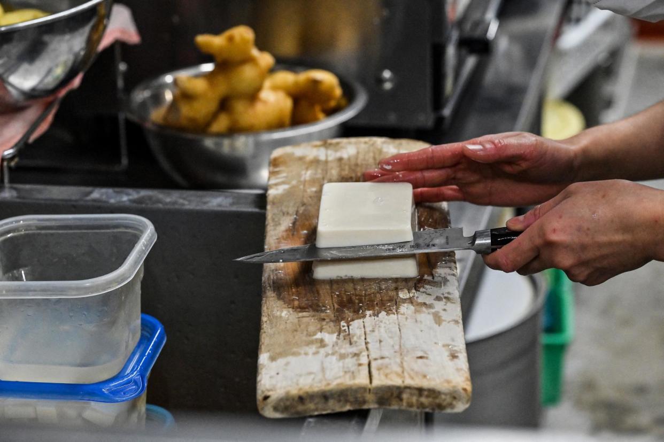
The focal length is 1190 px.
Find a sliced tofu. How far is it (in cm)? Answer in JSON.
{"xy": [365, 227], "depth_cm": 113.1}
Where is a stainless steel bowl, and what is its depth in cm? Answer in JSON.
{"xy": [230, 148], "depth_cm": 143.6}
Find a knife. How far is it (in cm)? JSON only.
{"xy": [394, 249], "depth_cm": 112.3}
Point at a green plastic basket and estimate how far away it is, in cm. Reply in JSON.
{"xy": [556, 335], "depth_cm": 217.6}
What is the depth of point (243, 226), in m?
1.313
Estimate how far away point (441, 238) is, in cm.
114.6
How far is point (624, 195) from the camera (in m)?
1.152
